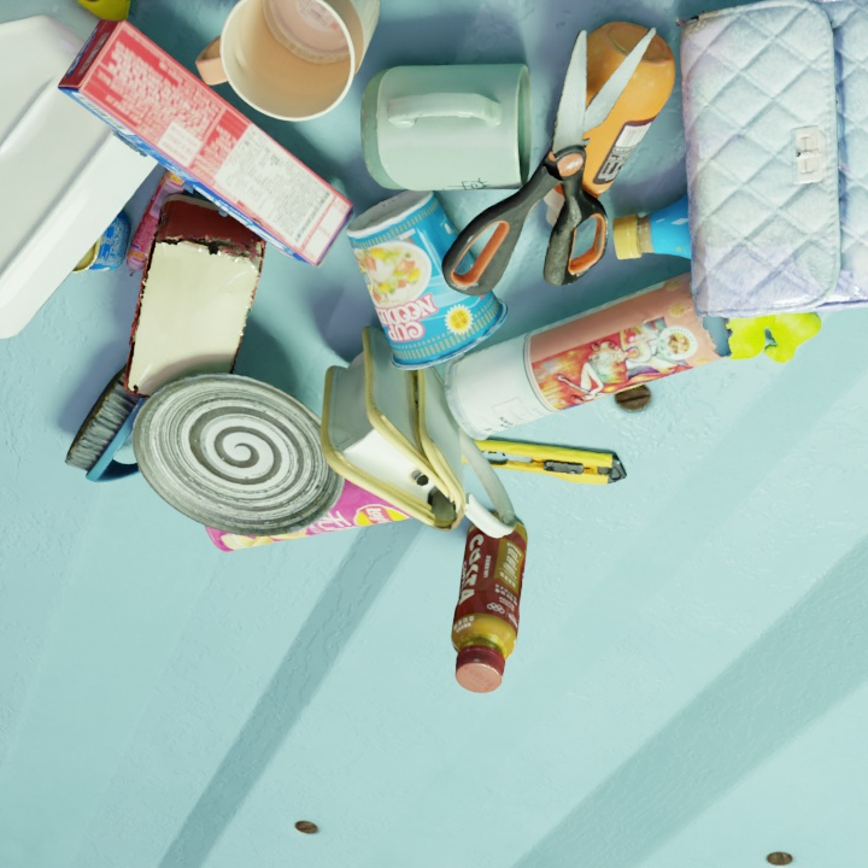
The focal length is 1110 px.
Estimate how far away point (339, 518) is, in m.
0.957
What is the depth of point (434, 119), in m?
0.694
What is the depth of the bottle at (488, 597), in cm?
97.1
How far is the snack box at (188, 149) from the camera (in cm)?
76.0
